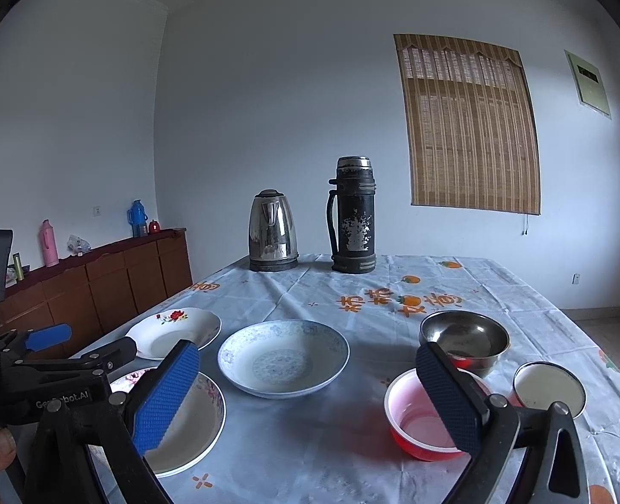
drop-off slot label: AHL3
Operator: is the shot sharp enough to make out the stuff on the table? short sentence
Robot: Yes, the tabletop items are clear enough to make out.
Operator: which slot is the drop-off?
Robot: Slot AHL3
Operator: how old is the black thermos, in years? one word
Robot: Unknown
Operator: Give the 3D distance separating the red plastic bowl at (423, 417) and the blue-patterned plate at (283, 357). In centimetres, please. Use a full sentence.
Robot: The vector from the red plastic bowl at (423, 417) to the blue-patterned plate at (283, 357) has a length of 21 cm.
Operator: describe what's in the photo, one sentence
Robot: A gripper setup is over a table with a patterned tablecloth holding plates, bowls, a cup, a metal kettle and a black flask, in a room with pale walls and a bamboo-style blind.
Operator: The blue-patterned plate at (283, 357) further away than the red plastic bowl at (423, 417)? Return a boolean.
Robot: true
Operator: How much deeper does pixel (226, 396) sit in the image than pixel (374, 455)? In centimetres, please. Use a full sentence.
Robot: Seen from the camera, pixel (226, 396) lies further off than pixel (374, 455) by about 9 cm.
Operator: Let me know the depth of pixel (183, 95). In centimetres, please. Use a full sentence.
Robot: The z-distance from the camera to pixel (183, 95) is 220 cm.
